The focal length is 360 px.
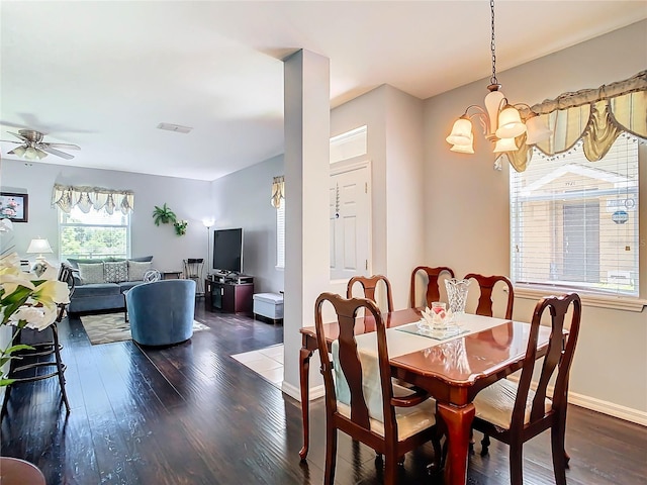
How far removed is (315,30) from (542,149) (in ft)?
6.61

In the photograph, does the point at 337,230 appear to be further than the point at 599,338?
Yes

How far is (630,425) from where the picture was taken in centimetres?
248

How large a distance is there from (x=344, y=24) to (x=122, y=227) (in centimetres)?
671

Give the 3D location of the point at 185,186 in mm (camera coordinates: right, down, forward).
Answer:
(-3159, -1284, 8289)

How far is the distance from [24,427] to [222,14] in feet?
10.3

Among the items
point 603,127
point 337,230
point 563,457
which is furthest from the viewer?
point 337,230

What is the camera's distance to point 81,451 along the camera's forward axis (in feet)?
7.22

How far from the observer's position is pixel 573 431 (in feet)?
7.90

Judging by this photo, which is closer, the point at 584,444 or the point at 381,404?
the point at 381,404

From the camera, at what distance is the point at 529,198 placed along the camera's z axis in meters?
3.11

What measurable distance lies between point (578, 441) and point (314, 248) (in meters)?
2.20

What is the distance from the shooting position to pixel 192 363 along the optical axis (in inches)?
150

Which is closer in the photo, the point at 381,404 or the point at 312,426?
the point at 381,404

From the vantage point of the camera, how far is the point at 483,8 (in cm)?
243

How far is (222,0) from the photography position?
234 cm

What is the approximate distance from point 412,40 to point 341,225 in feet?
6.27

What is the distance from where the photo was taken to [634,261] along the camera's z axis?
8.34 feet

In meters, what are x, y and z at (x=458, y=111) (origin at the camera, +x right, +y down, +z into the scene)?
(1.34, -1.30, 3.60)

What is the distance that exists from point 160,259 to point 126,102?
4.64 metres

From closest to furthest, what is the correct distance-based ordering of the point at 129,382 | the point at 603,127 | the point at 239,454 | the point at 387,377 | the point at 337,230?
the point at 387,377
the point at 239,454
the point at 603,127
the point at 129,382
the point at 337,230

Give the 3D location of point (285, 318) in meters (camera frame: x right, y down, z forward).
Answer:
(-0.33, 0.67, 3.16)

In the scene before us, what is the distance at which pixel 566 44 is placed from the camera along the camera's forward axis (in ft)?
9.30
